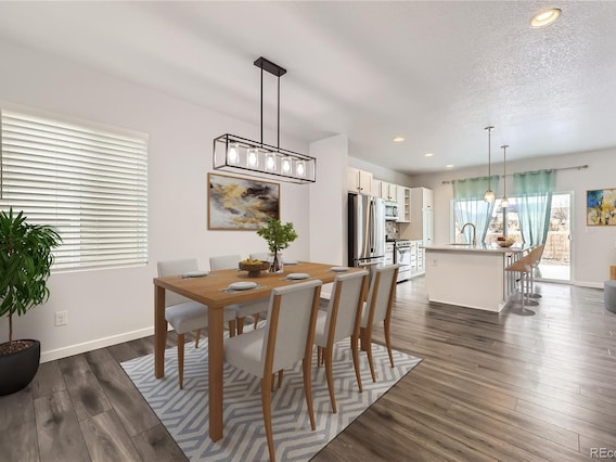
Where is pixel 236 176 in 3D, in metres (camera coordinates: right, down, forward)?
(-0.97, -0.75, 3.93)

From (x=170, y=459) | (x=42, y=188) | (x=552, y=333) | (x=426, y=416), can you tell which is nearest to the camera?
(x=170, y=459)

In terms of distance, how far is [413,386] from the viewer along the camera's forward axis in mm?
2109

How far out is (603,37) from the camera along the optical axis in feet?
7.04

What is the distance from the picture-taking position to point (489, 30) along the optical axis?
210 cm

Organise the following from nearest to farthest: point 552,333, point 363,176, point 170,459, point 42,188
point 170,459
point 42,188
point 552,333
point 363,176

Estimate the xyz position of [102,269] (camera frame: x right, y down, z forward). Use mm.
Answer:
(-2039, 383, 2869)

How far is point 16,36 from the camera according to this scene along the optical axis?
231 cm

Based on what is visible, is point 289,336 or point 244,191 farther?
point 244,191

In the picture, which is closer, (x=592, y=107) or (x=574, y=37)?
(x=574, y=37)

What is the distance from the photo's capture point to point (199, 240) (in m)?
3.59

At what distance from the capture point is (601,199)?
5.37 meters

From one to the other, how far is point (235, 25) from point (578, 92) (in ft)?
11.8

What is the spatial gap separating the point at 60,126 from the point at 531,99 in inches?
193

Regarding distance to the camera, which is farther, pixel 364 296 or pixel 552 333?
pixel 552 333

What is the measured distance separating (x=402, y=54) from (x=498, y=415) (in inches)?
109

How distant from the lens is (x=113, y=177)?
2.94m

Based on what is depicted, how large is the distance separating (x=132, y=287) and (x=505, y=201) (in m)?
5.65

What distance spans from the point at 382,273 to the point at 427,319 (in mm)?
1877

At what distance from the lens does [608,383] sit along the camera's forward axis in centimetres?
209

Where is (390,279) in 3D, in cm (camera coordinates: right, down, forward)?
(69, 40, 233)

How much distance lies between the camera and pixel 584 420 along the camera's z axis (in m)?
1.70

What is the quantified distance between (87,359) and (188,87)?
9.29ft
